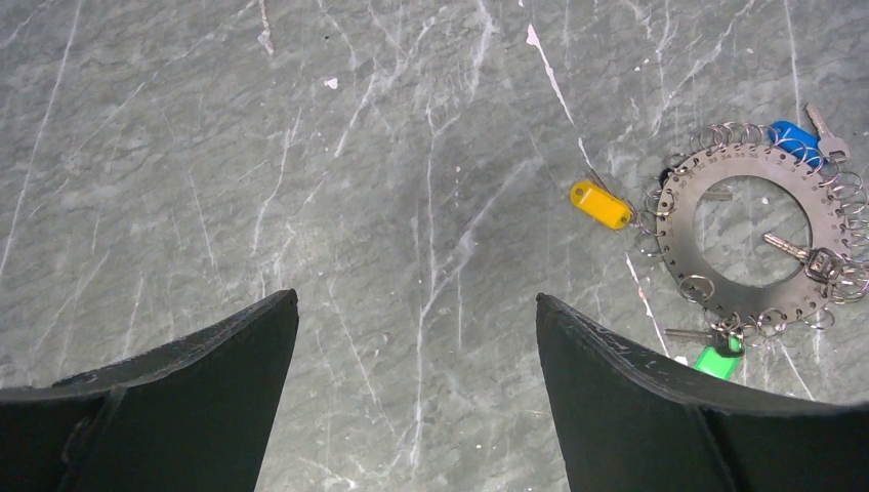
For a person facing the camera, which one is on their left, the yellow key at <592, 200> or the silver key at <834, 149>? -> The silver key
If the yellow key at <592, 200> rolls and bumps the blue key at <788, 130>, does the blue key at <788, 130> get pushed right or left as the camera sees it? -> Right
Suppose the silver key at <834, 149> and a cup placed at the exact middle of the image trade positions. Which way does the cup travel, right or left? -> Right
